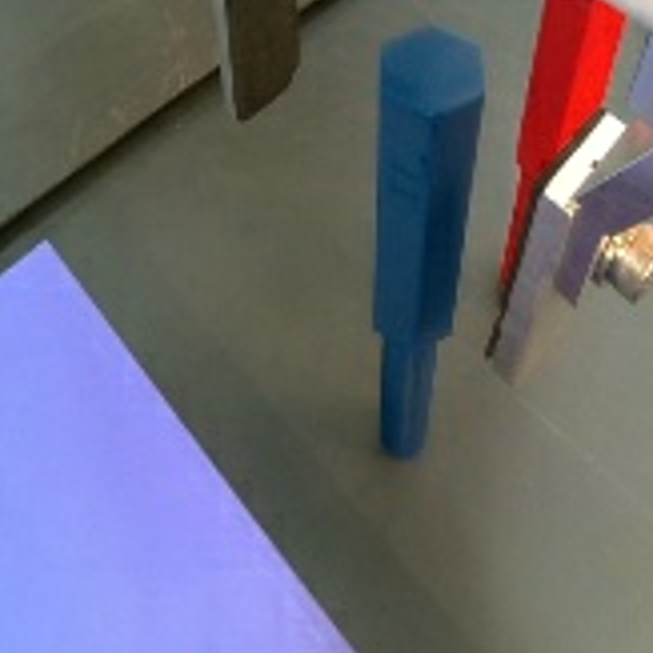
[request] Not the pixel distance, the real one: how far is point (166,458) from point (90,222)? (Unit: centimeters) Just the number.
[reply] 14
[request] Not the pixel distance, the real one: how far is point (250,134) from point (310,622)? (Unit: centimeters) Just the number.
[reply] 19
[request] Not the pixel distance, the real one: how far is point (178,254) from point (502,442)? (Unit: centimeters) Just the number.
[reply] 13
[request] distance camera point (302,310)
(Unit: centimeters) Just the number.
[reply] 22
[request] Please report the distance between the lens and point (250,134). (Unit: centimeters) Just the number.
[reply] 27
